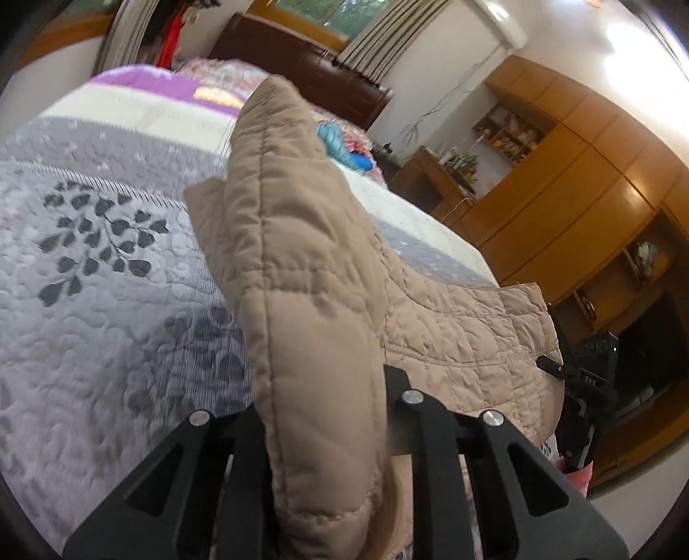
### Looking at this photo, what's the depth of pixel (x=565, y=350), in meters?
0.950 meters

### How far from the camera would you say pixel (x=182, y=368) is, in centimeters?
17.7 centimeters

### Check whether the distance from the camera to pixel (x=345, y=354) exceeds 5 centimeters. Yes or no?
Yes

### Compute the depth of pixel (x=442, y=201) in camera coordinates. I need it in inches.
93.5 inches

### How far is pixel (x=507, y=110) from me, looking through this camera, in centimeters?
224.2 centimeters

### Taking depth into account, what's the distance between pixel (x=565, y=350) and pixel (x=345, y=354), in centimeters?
143.2 centimeters

